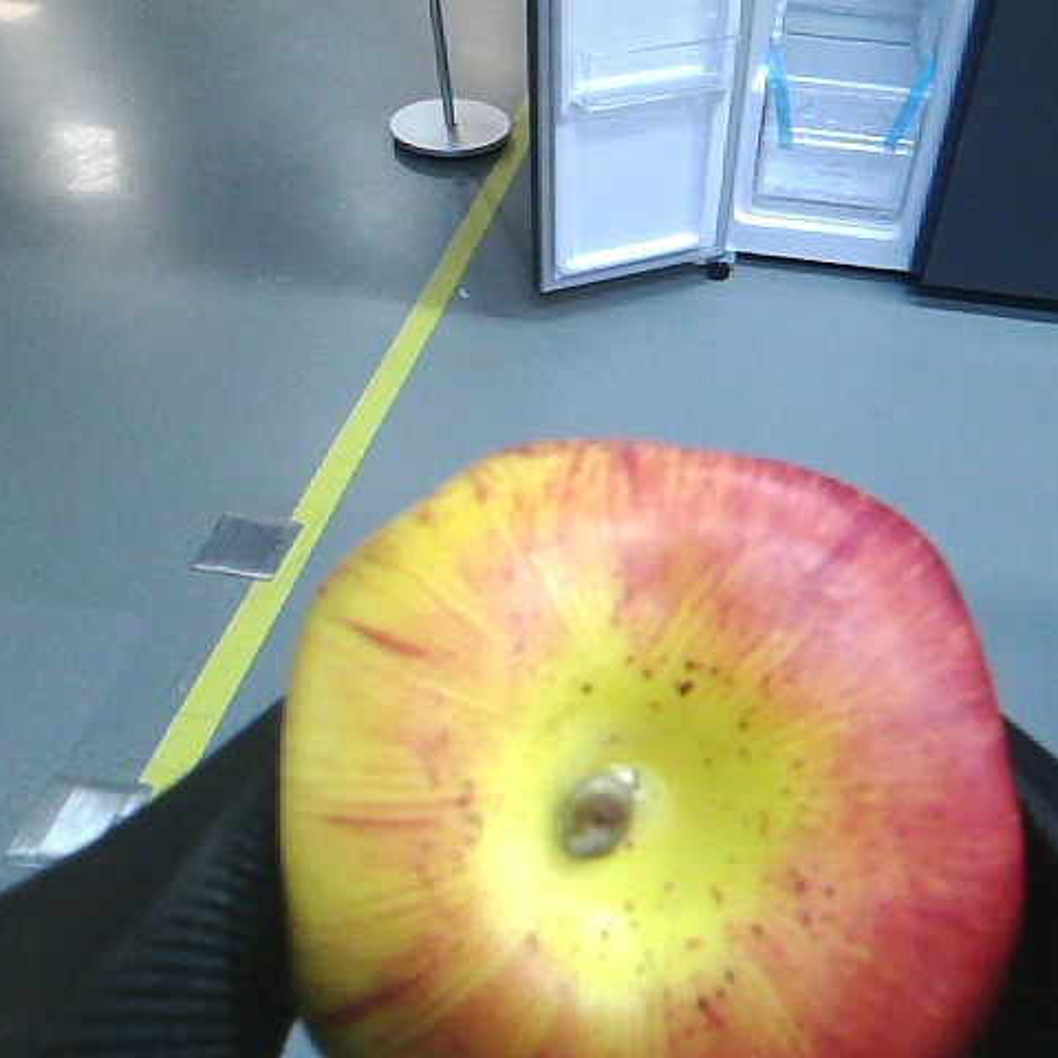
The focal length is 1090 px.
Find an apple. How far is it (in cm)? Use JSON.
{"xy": [649, 781], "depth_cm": 9.1}
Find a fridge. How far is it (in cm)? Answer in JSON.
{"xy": [713, 131], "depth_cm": 191.9}
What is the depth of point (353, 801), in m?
0.09
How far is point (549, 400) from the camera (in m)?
1.84
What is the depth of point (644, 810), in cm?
9.1
